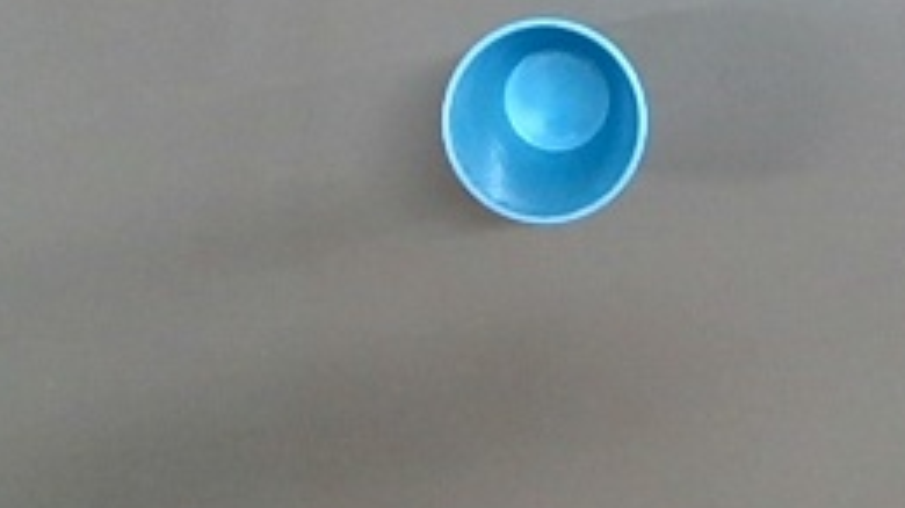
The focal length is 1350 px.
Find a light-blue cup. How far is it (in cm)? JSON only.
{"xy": [541, 123], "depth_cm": 60.8}
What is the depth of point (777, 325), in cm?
62.5
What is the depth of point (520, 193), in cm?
59.0
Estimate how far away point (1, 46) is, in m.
0.613
